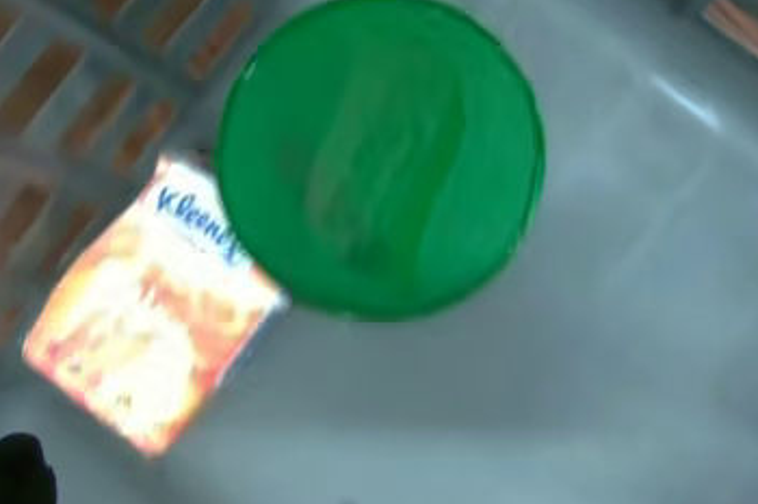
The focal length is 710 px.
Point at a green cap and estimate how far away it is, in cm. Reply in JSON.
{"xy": [380, 158], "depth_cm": 14.6}
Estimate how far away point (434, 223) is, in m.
0.145
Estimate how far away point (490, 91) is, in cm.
14.3
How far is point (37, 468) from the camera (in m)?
0.091
